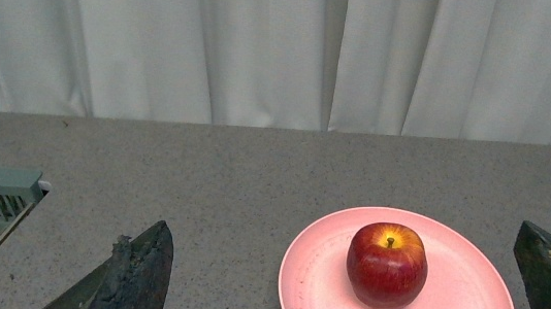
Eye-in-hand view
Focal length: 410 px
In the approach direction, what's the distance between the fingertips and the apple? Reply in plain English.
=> Approx. 19.4 cm.
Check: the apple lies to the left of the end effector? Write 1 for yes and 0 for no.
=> 0
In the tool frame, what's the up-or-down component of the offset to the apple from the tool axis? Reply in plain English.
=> 19.3 cm down in the tool frame.
